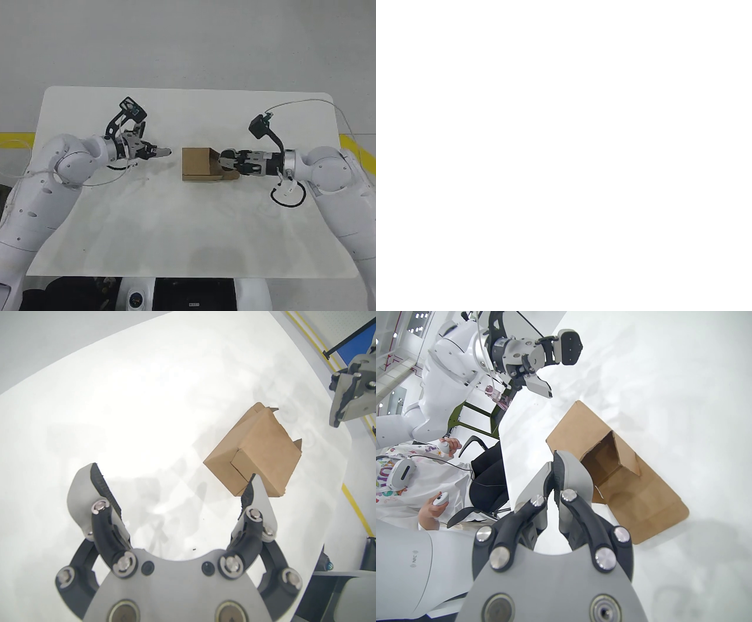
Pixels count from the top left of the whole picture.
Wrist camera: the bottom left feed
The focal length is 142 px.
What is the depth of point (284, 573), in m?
0.063
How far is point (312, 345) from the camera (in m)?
1.793
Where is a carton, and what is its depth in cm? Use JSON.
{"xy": [258, 456], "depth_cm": 15.5}
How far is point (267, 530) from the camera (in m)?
0.080
